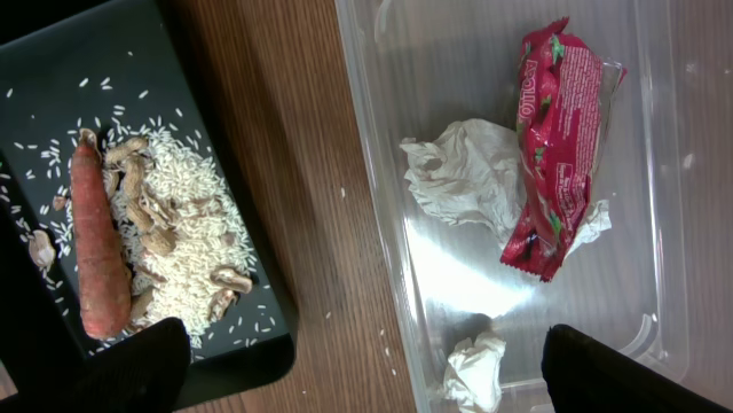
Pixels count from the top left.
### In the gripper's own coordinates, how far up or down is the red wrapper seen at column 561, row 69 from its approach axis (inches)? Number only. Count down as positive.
-2.0

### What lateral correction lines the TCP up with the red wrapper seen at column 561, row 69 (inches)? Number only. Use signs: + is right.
+4.0

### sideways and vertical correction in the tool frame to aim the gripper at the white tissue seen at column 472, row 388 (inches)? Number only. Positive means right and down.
[+2.7, +5.5]

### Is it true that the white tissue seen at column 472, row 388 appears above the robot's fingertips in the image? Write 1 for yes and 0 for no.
0

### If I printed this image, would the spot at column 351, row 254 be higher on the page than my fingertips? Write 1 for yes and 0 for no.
1

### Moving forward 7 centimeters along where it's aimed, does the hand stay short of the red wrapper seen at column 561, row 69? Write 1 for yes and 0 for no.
1

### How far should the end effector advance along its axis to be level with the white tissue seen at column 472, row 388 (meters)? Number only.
0.093

